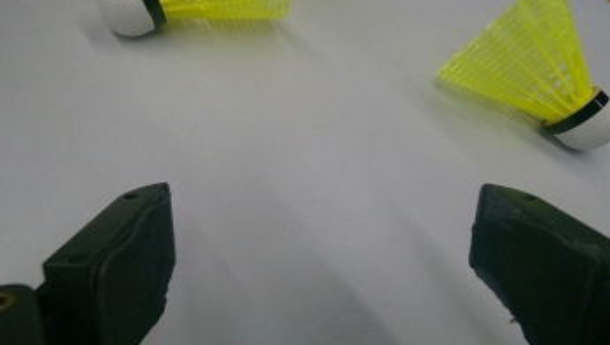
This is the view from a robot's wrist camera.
Comparing how far the spot at pixel (603, 107) and the spot at pixel (428, 335) are from the camera, the farther is the spot at pixel (603, 107).
Given the spot at pixel (382, 147) and the spot at pixel (59, 167), the farther one from the lens is the spot at pixel (382, 147).
In terms of distance to the camera, between the spot at pixel (142, 22) and the spot at pixel (94, 225) the larger belongs to the spot at pixel (142, 22).
In camera coordinates, the spot at pixel (50, 66) has a depth of six inches.
